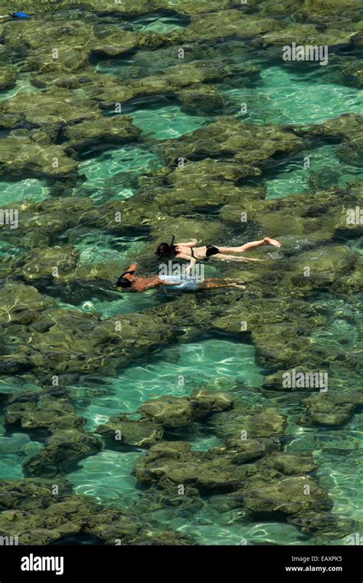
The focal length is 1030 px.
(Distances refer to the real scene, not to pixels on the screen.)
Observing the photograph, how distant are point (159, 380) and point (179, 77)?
963 cm

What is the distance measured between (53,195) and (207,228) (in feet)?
11.0

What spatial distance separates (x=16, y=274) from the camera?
1667 cm

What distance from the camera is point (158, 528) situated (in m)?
11.4

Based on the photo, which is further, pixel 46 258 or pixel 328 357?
pixel 46 258

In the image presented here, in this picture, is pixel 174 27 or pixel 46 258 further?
pixel 174 27

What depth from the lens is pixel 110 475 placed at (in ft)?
41.2

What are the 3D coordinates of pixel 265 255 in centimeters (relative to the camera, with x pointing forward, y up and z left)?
(1639, 57, -134)

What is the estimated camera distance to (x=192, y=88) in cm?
2188

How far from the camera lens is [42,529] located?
11.2 m

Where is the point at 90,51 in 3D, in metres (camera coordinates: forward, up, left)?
(23.55, 5.51, 2.08)

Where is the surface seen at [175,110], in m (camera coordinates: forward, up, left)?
(21.42, 3.78, 0.12)

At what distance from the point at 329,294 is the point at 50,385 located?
14.6ft

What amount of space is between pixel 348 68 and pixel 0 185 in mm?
7978

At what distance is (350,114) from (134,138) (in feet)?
14.1

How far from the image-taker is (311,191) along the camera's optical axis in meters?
18.3

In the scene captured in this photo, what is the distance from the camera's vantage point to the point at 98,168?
19.6 m

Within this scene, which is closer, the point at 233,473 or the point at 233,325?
the point at 233,473

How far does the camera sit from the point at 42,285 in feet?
53.4

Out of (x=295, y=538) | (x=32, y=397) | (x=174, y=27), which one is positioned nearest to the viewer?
(x=295, y=538)

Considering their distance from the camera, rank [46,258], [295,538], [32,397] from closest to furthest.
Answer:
[295,538] < [32,397] < [46,258]

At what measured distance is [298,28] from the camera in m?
23.4

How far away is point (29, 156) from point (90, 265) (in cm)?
415
